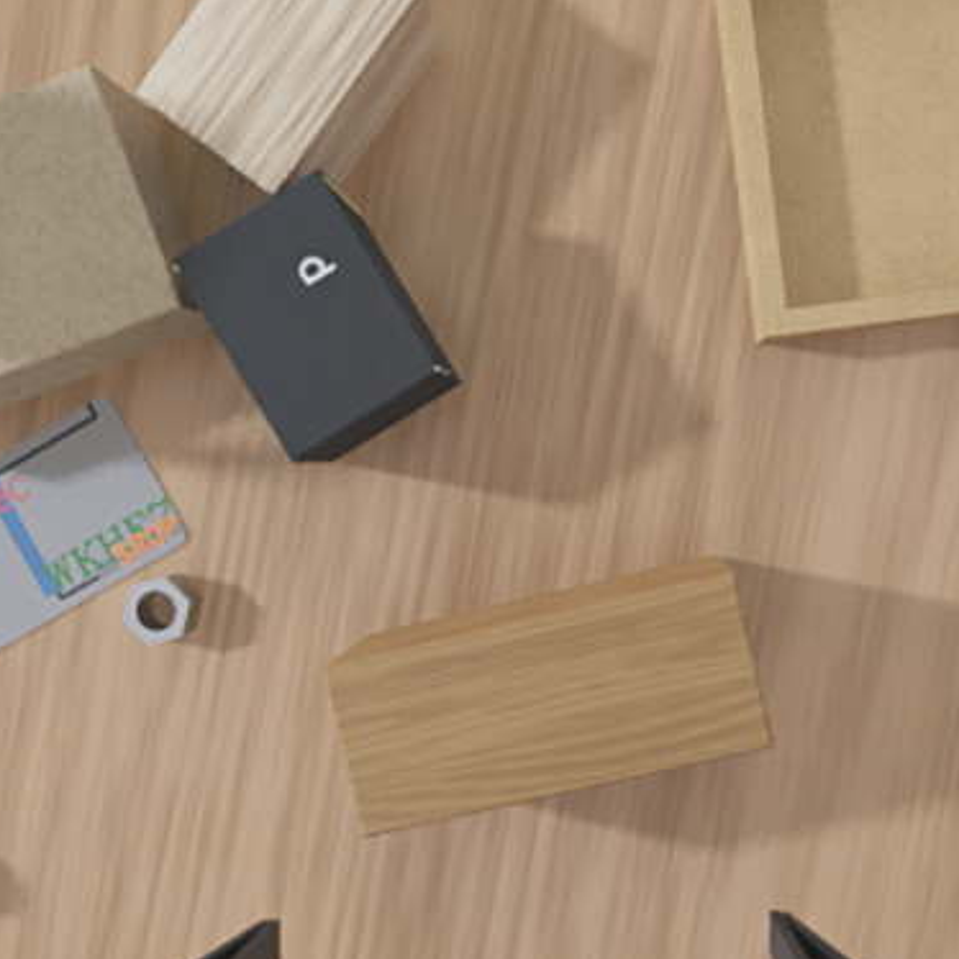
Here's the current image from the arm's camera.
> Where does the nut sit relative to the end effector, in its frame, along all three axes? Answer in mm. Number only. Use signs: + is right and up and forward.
[-129, 23, 150]
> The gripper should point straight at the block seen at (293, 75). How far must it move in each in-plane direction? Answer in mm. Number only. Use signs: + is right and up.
[-72, 181]
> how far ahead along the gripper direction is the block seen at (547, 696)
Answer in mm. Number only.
101
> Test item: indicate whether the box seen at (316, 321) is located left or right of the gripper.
left
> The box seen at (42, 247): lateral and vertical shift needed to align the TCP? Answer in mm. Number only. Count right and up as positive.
[-146, 134]
